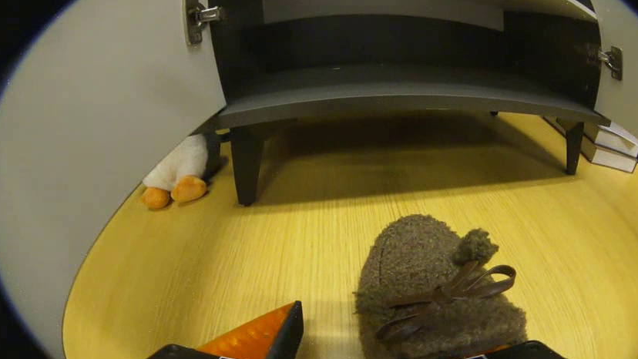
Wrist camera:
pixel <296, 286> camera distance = 17.9 centimeters
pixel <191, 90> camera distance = 14.6 centimeters
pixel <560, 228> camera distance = 16.4 centimeters
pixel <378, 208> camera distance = 24.2 centimeters
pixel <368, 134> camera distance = 38.4 centimeters
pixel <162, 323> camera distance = 15.4 centimeters
